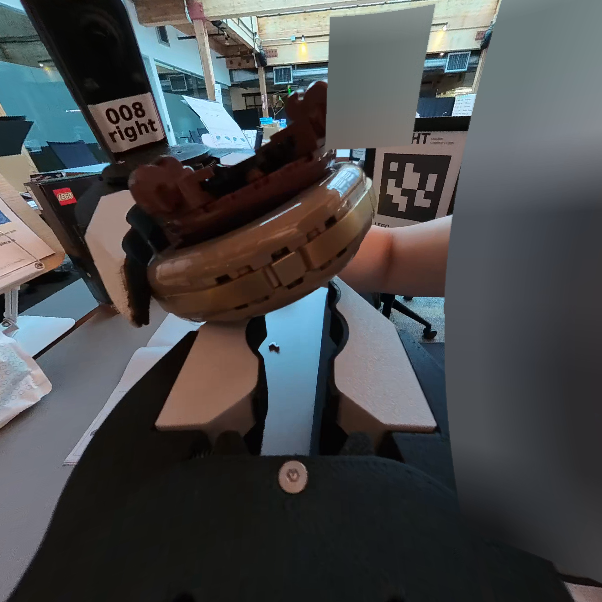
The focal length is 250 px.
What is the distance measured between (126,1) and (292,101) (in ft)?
26.064

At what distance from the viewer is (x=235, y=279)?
0.074 meters

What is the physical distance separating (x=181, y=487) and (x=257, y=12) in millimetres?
7055

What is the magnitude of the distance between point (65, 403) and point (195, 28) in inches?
288.79

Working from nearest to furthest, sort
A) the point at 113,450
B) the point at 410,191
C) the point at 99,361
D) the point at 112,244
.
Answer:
the point at 113,450, the point at 112,244, the point at 99,361, the point at 410,191

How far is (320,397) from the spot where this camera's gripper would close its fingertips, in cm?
24.6

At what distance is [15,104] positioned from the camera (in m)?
3.332

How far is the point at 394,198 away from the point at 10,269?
78.9cm

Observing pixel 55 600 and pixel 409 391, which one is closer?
pixel 55 600

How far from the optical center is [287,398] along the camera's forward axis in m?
0.364

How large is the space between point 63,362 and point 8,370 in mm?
94

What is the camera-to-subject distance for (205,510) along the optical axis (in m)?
0.046

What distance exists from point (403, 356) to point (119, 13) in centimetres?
22.3

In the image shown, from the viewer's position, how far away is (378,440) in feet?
0.210

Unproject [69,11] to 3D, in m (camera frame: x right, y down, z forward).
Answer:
(-0.115, -0.143, 0.125)

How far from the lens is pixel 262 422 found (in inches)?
13.04

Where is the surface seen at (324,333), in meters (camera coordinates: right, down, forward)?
(0.042, 0.059, 0.461)

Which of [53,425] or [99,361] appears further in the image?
[99,361]

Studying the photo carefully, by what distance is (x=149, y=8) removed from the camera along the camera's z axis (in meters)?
4.899

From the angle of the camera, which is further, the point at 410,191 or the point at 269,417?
the point at 410,191

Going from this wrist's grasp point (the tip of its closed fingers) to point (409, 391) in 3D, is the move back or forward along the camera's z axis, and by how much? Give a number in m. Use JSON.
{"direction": "back", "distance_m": 0.082}

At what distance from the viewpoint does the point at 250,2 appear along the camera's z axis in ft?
15.048

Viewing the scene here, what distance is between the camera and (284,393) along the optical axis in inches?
14.59

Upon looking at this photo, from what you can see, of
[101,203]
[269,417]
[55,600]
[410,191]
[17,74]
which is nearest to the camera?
[55,600]

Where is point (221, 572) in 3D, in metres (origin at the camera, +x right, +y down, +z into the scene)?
(-0.012, 0.042, 0.039)

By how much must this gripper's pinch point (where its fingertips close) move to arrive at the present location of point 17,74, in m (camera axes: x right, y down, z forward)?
(-3.751, -2.979, 3.185)

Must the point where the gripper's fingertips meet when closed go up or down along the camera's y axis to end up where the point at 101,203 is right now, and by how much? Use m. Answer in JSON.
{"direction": "up", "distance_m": 0.038}
